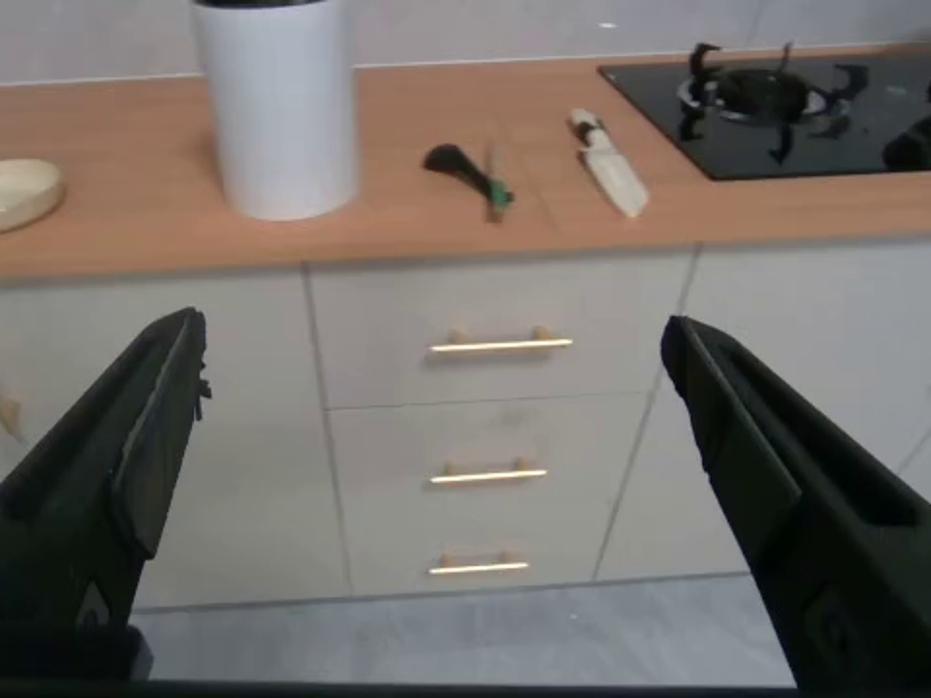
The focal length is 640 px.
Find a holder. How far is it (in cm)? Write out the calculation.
Position in the image: (276, 101)
Endpoints: (214, 113), (353, 102)
Apparent size = √((353 - 214)² + (113 - 102)²) = 139 px
Physical size ≈ 12.4 cm
Distance from the camera = focal length × physical size / apparent size = 640 × 12.4 / 139 = 57.1 cm
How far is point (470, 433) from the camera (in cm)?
77.3
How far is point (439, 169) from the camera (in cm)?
68.7
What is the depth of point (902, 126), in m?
0.775
